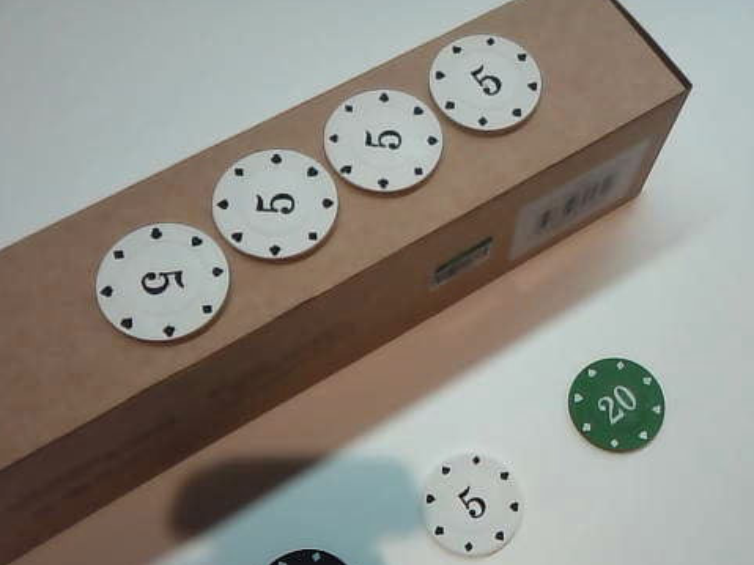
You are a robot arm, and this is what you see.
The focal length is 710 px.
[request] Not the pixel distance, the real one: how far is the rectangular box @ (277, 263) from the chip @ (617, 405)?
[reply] About 5.6 inches
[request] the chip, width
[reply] About 1.6 inches
